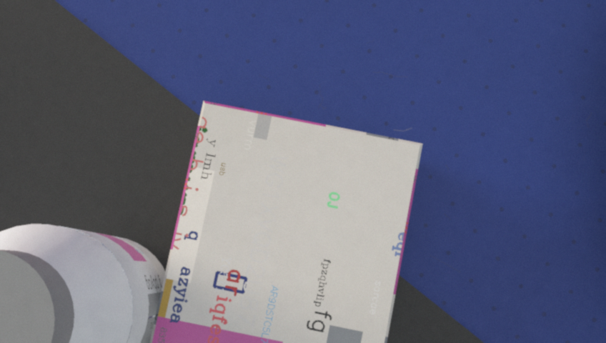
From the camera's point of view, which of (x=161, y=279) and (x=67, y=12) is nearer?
(x=161, y=279)

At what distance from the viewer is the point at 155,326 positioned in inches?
8.54

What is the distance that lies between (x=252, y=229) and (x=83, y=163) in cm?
7.0

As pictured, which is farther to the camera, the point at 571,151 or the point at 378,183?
the point at 571,151

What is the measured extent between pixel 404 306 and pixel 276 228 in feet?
0.183

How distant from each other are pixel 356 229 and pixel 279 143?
0.113 feet

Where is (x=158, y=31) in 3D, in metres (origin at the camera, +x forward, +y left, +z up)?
(0.259, 0.051, 0.049)

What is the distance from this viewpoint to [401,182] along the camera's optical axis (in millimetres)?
222

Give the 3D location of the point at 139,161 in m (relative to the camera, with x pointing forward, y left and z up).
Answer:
(0.252, 0.056, 0.003)

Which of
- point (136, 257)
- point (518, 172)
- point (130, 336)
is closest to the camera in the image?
point (130, 336)

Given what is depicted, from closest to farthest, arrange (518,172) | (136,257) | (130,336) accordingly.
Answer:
(130,336)
(136,257)
(518,172)

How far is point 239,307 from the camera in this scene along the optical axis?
8.56 inches

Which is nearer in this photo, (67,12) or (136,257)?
(136,257)

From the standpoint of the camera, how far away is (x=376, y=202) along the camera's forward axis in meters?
0.222

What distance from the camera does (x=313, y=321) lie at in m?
0.217

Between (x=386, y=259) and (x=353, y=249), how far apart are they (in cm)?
1.0

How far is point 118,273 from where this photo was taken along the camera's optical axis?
7.25 inches

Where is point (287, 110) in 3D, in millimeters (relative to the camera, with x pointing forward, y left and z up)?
(255, 5, 21)

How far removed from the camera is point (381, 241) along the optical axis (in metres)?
0.220

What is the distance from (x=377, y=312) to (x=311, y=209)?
3.6 cm

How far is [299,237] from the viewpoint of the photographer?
22.0cm

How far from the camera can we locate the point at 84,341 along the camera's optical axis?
0.168 metres
